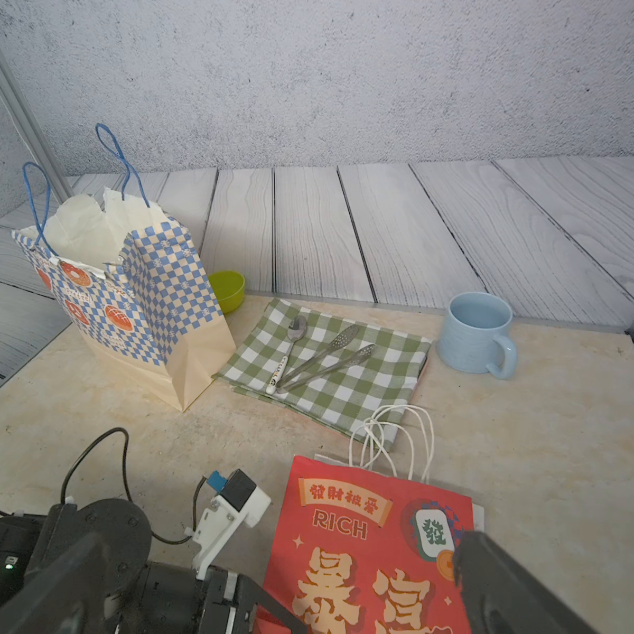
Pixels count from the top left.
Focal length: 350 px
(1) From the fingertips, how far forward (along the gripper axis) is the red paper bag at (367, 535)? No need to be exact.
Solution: About 0.19 metres
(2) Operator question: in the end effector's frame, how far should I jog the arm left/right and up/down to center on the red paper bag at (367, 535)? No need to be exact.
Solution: Right 0.09 metres / down 0.26 metres
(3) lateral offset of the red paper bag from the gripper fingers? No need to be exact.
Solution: Right 0.09 metres
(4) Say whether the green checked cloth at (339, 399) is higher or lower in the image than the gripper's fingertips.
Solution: Higher
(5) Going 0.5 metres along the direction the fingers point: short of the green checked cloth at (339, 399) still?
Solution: No
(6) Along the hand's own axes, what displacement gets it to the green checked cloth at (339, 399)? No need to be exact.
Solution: Right 0.08 metres / down 0.23 metres / forward 0.37 metres
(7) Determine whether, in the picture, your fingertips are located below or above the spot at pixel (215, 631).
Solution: Above
